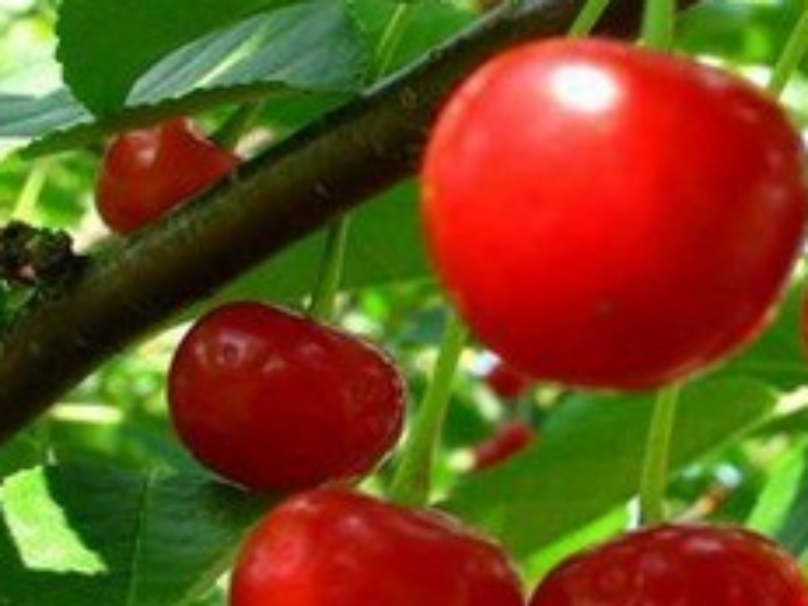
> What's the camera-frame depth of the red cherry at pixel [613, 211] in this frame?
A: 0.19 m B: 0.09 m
A
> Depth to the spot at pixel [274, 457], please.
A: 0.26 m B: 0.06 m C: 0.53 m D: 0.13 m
A
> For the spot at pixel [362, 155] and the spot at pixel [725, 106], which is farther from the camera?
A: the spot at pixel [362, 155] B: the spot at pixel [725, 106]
A
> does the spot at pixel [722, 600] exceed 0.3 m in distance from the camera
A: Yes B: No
B
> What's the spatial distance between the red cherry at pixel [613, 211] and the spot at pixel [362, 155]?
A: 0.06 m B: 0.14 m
A
